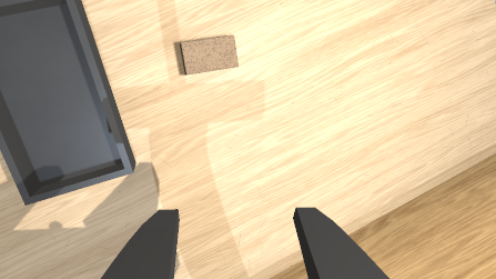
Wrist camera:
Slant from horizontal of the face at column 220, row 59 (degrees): 0
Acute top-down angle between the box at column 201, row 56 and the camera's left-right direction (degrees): 8
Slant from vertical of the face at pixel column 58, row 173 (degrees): 89
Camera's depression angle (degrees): 68
